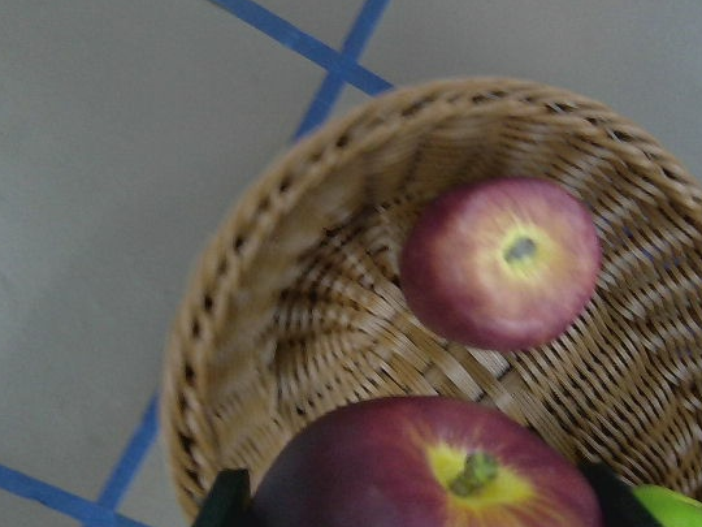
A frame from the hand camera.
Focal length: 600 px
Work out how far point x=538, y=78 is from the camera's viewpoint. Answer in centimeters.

29.9 cm

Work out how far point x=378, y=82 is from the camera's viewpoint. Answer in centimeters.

28.6 cm

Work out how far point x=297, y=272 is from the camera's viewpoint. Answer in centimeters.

26.7 cm

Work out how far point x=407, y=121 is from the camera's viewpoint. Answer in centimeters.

22.1 cm

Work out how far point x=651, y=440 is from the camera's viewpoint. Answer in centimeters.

31.1 cm

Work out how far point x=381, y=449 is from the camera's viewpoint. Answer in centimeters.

12.9 cm

